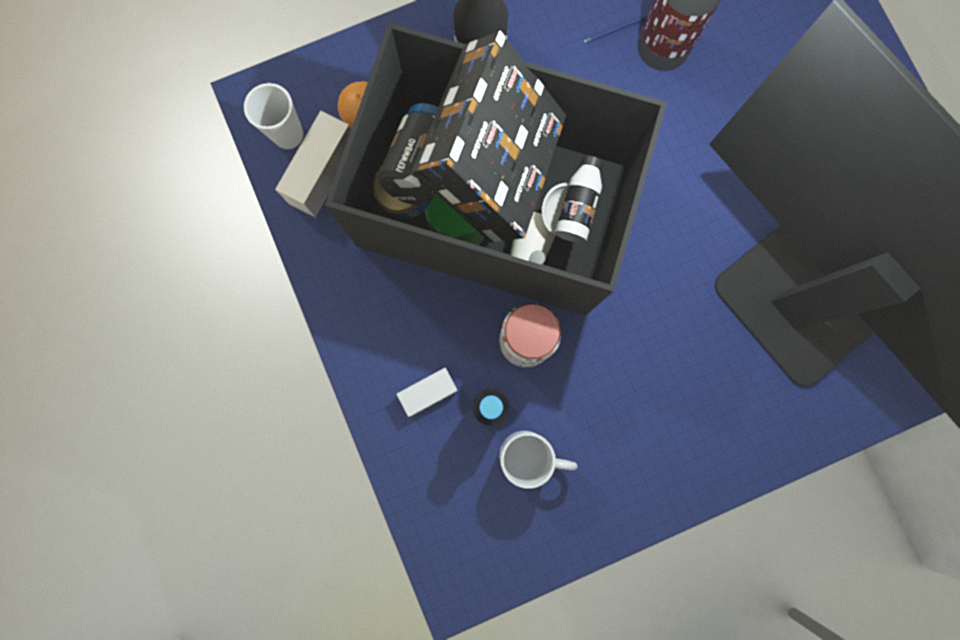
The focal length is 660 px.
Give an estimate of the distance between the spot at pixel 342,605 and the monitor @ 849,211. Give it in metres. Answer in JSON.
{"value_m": 1.459}
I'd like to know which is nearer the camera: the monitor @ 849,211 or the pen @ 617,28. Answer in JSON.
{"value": "monitor"}
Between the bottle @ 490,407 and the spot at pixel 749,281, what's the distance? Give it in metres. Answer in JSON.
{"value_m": 0.473}
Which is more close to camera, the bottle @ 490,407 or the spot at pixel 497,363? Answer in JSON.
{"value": "bottle @ 490,407"}
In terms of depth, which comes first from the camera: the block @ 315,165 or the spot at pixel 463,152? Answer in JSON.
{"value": "spot at pixel 463,152"}
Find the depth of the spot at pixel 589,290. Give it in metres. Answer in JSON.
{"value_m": 0.858}
